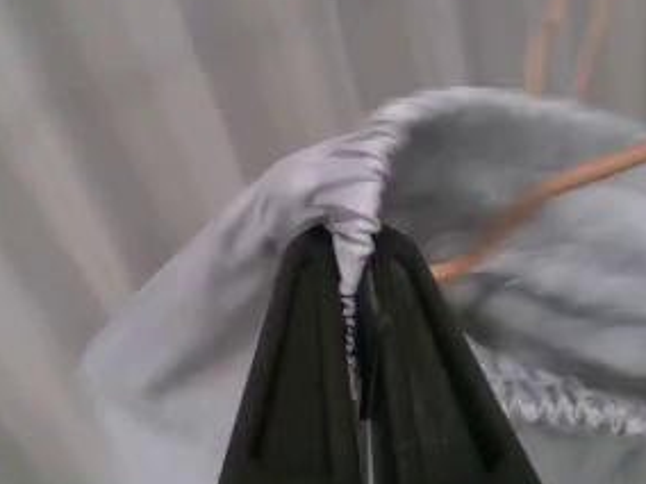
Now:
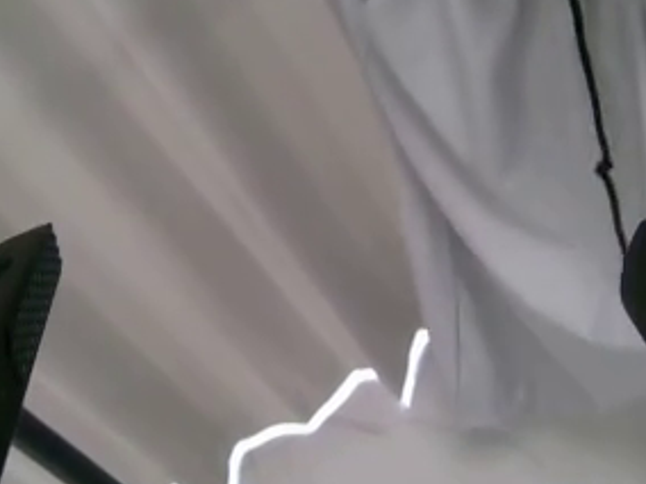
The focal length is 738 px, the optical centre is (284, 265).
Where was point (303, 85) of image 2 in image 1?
[188, 180]
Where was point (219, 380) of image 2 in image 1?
[62, 442]
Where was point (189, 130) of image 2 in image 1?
[75, 201]
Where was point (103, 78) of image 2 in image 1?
[1, 140]
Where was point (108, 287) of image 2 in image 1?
out of view
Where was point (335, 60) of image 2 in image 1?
[220, 163]
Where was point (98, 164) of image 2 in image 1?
out of view
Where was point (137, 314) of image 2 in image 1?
out of view
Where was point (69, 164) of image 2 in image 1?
out of view
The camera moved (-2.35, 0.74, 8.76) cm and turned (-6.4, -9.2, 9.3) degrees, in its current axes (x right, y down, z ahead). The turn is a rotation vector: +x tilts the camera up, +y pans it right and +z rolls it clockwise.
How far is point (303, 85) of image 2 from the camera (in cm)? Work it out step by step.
Match in image 1: (188, 180)
Lens distortion: small
Without the rotation = (188, 180) rotated by (6.4, 9.2, -9.3) degrees = (287, 104)
Disparity in y = 104 - 85 = 19 px
Pixels from centre = 104 - 265 = -161 px
Depth = (focal length · move down - pixels from centre · move ahead) / disparity = (738 · 0.74 - (-161) · 8.76) / 19 = (546.12 - (-1410.36)) / 19 = 1956.48 / 19 = 103.0 cm
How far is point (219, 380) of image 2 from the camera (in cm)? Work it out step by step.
Match in image 1: (62, 442)
Lens distortion: small
Without the rotation = (62, 442) rotated by (6.4, 9.2, -9.3) degrees = (212, 375)
Disparity in x = 212 - 219 = -7 px, too small to triangulate
Depth by eye ≈ 129.4 cm
